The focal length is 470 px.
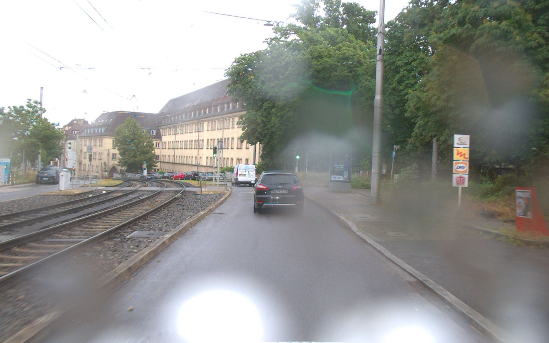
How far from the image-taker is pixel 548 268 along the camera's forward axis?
711cm

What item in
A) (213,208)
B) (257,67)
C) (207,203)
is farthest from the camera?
(257,67)

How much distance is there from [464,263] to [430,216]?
695cm

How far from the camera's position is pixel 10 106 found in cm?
5225

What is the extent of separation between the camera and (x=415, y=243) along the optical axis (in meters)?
9.53

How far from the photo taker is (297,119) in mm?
49185

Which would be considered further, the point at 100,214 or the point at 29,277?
the point at 100,214

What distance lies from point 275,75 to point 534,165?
1766 inches

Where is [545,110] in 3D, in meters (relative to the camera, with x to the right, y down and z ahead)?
(8.25, -1.77, 14.22)

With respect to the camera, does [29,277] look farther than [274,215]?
No

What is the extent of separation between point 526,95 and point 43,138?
173ft

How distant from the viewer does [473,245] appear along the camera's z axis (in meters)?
9.27

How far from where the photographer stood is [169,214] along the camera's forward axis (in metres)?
14.6

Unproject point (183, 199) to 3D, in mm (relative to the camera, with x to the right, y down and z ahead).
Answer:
(-4095, 1200, 21383)

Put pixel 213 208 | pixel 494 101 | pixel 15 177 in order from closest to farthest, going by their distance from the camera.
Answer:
pixel 494 101 → pixel 213 208 → pixel 15 177

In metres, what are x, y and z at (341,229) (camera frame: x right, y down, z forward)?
(1.71, 1.41, 11.99)

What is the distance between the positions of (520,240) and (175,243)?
689cm

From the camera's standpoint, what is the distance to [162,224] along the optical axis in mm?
12441

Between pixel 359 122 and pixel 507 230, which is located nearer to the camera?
pixel 507 230

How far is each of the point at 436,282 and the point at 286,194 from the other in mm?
9640

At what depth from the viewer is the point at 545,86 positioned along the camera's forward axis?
1338 centimetres

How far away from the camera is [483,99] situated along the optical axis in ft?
45.7

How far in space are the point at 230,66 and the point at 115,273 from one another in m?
54.6
